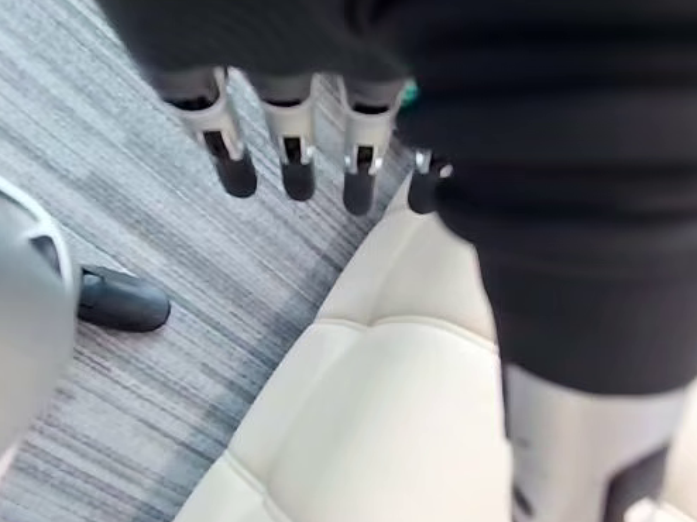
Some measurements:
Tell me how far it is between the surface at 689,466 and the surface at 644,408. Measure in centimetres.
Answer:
39.4
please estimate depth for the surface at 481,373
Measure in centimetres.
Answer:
28.7
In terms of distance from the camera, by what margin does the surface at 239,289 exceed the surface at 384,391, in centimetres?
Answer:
26.6
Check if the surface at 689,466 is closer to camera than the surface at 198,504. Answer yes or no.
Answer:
Yes.
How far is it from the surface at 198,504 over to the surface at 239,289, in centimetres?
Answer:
25.2
